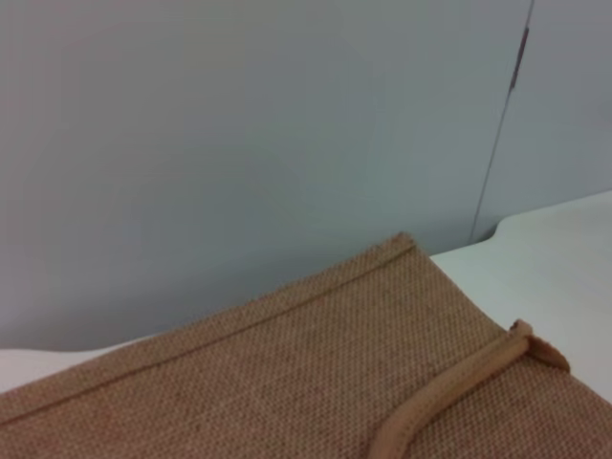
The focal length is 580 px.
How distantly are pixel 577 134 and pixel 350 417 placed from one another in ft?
1.225

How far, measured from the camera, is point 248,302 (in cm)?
27.0

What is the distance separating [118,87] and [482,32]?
0.808 ft

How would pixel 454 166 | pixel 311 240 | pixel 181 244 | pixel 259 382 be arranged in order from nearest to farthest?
pixel 259 382
pixel 181 244
pixel 311 240
pixel 454 166

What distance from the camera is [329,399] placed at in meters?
0.250

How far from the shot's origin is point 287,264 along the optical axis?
1.285 feet

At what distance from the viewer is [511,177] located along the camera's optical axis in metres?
0.481

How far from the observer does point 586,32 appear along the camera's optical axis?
0.450 metres

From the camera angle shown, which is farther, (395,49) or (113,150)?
(395,49)

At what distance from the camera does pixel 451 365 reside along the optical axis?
0.279 meters

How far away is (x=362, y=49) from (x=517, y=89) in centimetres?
15.6

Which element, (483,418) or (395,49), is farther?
(395,49)

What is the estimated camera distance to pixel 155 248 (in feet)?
1.080

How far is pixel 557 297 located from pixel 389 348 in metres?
0.165

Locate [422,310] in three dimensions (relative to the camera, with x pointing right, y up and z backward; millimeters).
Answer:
(62, -40, -295)

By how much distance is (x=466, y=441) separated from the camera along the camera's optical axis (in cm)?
25.0

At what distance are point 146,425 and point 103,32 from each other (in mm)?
170

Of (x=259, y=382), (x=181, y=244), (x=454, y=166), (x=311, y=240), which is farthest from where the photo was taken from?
(x=454, y=166)

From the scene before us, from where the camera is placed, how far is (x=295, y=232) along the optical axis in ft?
1.254

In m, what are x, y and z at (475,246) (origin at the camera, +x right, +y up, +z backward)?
(0.133, -0.011, -0.442)

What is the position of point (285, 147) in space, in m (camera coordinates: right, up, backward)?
(-0.008, 0.050, -0.346)

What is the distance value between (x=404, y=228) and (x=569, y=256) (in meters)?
0.122
